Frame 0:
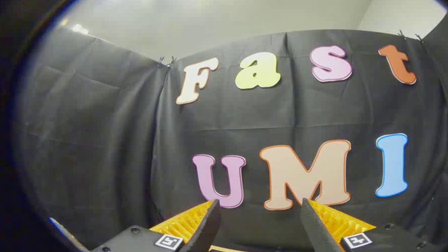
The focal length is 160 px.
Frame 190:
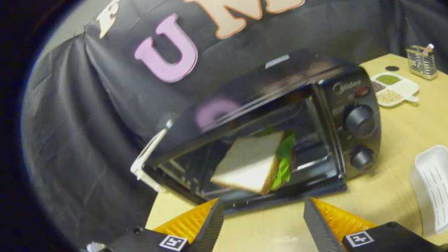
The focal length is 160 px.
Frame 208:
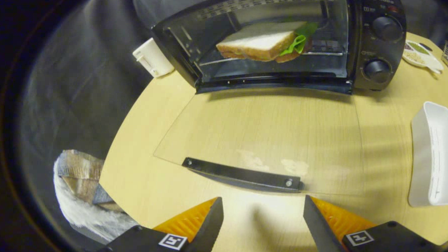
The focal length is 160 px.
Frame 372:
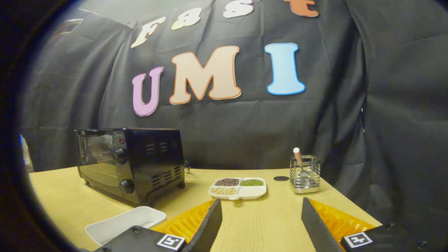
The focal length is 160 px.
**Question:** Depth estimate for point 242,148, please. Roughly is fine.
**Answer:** The depth is 741 mm.

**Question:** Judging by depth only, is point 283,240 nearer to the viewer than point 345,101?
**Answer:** Yes.

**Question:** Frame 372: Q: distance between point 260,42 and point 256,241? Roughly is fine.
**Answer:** It comes to 877 mm.

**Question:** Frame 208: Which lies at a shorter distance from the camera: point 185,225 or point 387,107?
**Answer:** Point 185,225 is closer to the camera.

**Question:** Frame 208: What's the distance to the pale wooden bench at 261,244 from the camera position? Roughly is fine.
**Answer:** Around 148 mm.

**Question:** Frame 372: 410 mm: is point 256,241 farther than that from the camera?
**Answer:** No.

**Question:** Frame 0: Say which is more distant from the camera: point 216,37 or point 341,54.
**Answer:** Point 216,37 sits farther back.

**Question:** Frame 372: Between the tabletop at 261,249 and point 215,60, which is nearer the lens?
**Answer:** The tabletop at 261,249 is closer.

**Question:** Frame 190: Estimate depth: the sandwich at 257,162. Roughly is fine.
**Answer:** Maybe 206 mm.

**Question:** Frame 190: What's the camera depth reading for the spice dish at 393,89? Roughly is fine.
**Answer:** I'd estimate 248 mm.

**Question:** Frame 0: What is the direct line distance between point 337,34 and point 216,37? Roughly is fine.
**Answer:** Close to 1541 mm.

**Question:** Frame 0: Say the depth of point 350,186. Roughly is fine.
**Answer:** It's 448 mm away.

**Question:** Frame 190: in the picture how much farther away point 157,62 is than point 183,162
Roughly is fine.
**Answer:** Point 157,62 is 402 mm farther back.

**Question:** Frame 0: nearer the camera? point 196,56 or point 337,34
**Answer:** Point 337,34.

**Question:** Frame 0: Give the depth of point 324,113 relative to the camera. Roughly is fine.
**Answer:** Depth: 563 mm.

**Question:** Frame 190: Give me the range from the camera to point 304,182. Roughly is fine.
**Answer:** 211 mm or so.

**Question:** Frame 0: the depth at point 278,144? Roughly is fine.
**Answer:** I'd say 628 mm.

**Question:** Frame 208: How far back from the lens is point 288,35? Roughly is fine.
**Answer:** I'd say 165 mm.

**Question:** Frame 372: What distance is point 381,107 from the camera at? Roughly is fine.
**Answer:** 487 mm.

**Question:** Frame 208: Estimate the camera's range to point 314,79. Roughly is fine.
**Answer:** Close to 202 mm.

